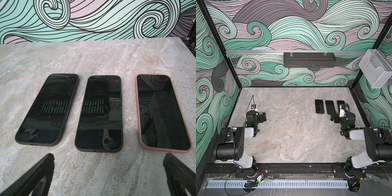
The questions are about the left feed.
(1) How far left or right should I steer the arm to line up with the salmon-pink case at pixel (x=164, y=112) in cm? Tell me briefly.
Solution: Roughly 10.0 centimetres right.
(2) Which side of the fingers is the slim black-rimmed phone at pixel (x=99, y=113) on, and how far over in cm? Answer in a sentence.
Solution: I'd say 1.2 centimetres left.
(3) With a tolerance of 4.7 centimetres, is the gripper pointed at the thick matte black case at pixel (x=47, y=110)? (yes/no)
Solution: No.
(4) Depth to the salmon-pink case at pixel (x=164, y=112), please. In cm, please. Tell me briefly.
Solution: Estimated at 19.2 centimetres.
(5) Tool tip moves 20 centimetres along its heading. Still short of the slim black-rimmed phone at pixel (x=99, y=113) afterwards? (yes/no)
Solution: No.
(6) Teleop check — nudging the hand 6.1 centimetres forward, would it still be short of the thick matte black case at pixel (x=47, y=110)? (yes/no)
Solution: Yes.
